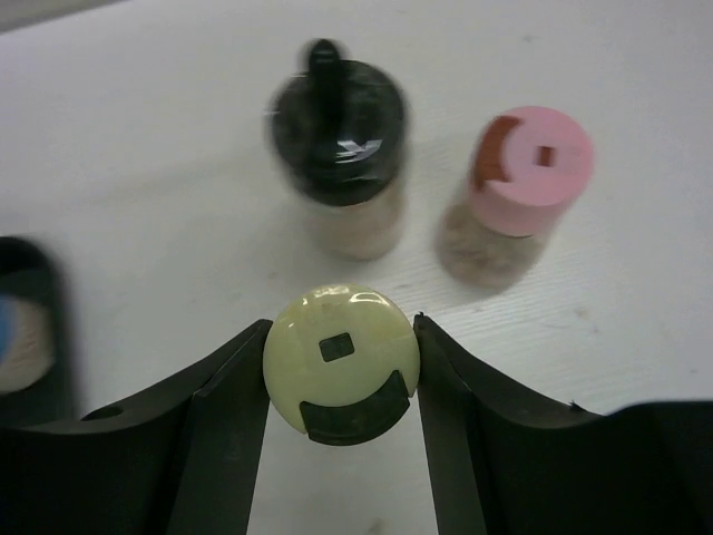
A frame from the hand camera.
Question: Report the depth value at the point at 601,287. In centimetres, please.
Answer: Close to 26.7 centimetres.

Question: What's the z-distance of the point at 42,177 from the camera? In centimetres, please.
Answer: 32.3 centimetres.

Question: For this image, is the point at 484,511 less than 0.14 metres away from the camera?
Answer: yes

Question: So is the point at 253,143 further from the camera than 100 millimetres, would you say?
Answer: yes

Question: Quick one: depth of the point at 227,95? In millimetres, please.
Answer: Somewhere near 329 millimetres.

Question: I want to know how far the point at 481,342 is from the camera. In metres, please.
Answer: Somewhere near 0.264 metres.

